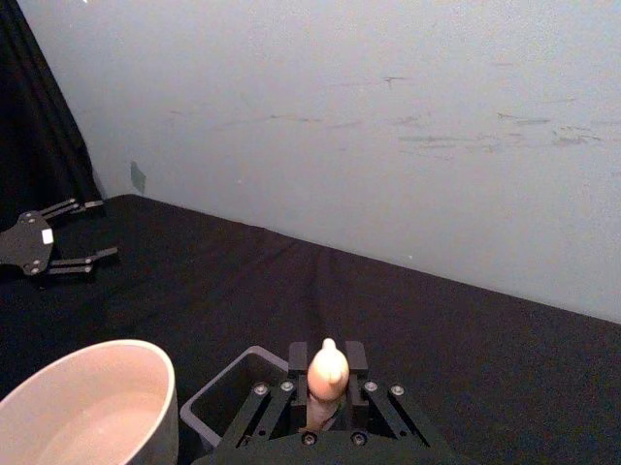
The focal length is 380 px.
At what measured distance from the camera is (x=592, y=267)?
13.50 inches

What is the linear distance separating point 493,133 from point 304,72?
217 mm

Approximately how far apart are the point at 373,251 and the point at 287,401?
0.381m

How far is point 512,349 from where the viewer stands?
1.106 feet

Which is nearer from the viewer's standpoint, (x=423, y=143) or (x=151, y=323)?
(x=423, y=143)

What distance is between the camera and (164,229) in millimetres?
666

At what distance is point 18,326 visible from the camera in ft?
1.534

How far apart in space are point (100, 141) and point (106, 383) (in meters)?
0.697

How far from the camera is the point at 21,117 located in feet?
2.710

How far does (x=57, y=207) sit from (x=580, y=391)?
20.06 inches

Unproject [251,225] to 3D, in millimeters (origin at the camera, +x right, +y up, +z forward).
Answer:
(-93, 13, 627)

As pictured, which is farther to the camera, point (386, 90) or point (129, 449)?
point (386, 90)

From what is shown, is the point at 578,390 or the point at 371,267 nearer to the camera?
the point at 578,390

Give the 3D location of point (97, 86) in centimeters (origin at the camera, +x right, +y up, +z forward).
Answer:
(-41.3, 28.7, 74.2)

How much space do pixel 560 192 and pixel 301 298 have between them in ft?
0.911

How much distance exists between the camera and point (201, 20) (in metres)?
0.497

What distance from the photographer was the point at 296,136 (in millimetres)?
488

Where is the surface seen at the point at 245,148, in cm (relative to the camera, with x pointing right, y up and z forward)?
(-9.3, 12.4, 56.2)

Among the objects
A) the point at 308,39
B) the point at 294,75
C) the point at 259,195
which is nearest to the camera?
the point at 308,39

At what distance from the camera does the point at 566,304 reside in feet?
1.221

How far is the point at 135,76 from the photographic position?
2.129 ft

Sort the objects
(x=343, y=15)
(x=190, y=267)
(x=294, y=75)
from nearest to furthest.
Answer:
1. (x=343, y=15)
2. (x=294, y=75)
3. (x=190, y=267)

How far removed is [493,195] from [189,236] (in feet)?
1.488
